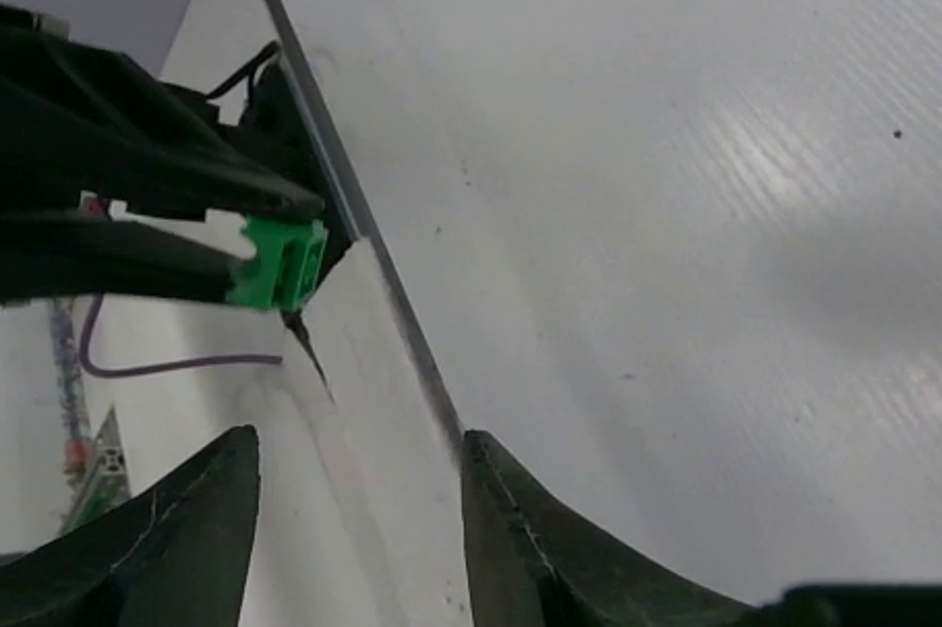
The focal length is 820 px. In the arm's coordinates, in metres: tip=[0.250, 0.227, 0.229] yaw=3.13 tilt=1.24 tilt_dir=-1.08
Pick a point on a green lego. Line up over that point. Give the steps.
Green lego: pixel (278, 261)
Going straight down, the gripper lands at: (899, 434)
Offset right in the image ≈ -0.028 m
Offset up in the image ≈ 0.039 m
Image right, in the arm's axes = (cos(yaw), sin(yaw)) = (cos(3.13), sin(3.13)) = (-1.000, 0.012)
Image up, in the arm's axes = (-sin(yaw), cos(yaw)) = (-0.012, -1.000)
Move = offset right × image right + offset up × image up = -0.028 × (-1.000, 0.012) + 0.039 × (-0.012, -1.000) = (0.028, -0.039) m
New position = tip + move = (0.250, 0.227) + (0.028, -0.039) = (0.278, 0.188) m
Distance to move = √(0.028² + (-0.039)²) = 0.048 m
Lined up before the move (within 0.02 m)? 0.048 ≥ 0.02, so no
